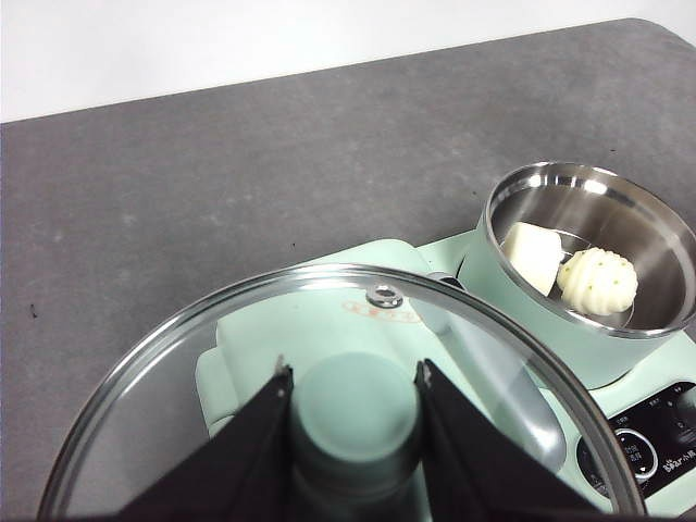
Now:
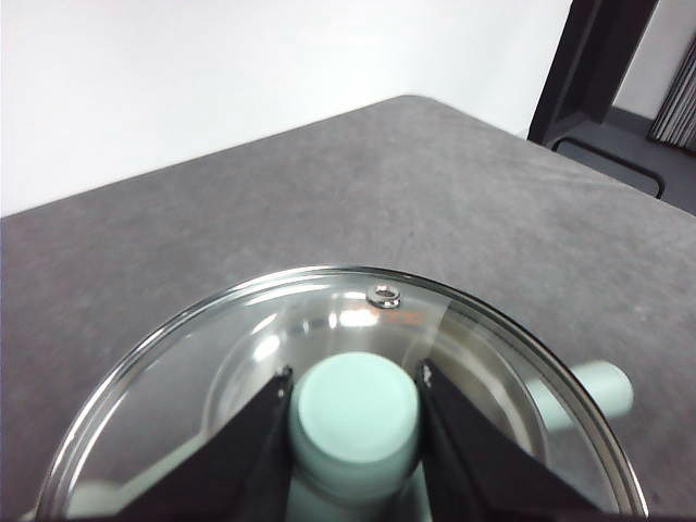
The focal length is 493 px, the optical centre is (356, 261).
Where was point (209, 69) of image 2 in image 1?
out of view
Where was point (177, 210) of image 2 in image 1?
[416, 92]
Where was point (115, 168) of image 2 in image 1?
[374, 49]
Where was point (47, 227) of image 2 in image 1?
[325, 88]
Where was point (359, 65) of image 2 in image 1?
out of view
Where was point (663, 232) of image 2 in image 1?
out of view
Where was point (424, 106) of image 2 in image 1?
[651, 32]
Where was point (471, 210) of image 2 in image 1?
[676, 140]
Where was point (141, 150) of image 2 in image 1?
[396, 37]
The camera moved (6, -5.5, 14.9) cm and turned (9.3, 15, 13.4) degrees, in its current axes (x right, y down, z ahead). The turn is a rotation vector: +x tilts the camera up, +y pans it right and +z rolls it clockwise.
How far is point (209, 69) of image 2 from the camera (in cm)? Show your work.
Match in image 1: out of view, so can't triangulate
Estimated depth: about 60.6 cm
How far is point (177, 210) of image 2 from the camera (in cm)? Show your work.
Match in image 1: (416, 92)
Lens distortion: small
With the camera's turn undone = (416, 92) rotated by (-9.3, -15, -13.4) degrees = (257, 182)
Parallax in x = 257 - 177 = 80 px
Pixels from centre = 257 - 356 = -99 px
Depth = (focal length * move right - pixels from centre * move ahead) / parallax = (493 * 6 - (-99) * 14.9) / 80 = (2958 - (-1475.1)) / 80 = 4433.1 / 80 = 55.4 cm
